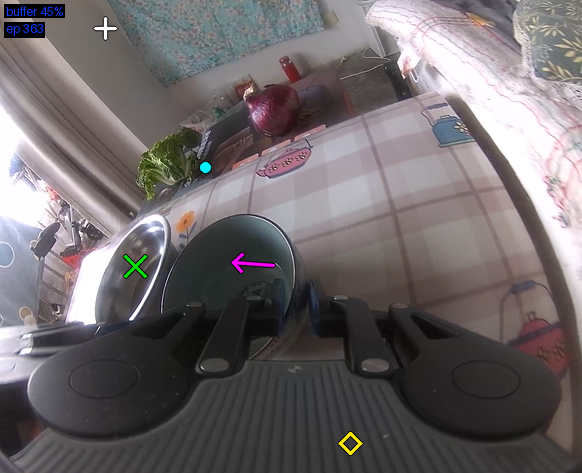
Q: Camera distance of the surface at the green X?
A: 32.6 centimeters
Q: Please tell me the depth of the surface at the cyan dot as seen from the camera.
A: 54.6 centimeters
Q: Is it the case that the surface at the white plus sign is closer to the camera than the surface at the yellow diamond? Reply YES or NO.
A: NO
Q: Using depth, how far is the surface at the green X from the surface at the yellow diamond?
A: 37.3 centimeters
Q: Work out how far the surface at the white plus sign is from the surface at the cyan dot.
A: 177.4 centimeters
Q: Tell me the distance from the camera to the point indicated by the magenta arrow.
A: 19.3 centimeters
